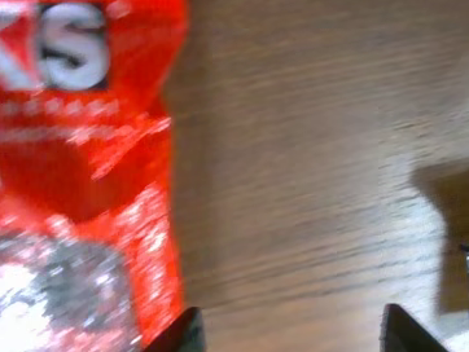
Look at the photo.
### Camera view: the red bag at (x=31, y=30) left or right of the gripper?
left

### How far in the gripper's pointing direction does the red bag lie beyond the fingertips (inches)?
1.1in

### Up or down from the gripper's aim in the wrist cam: how far to the red bag (inches)?
up: 2.4in

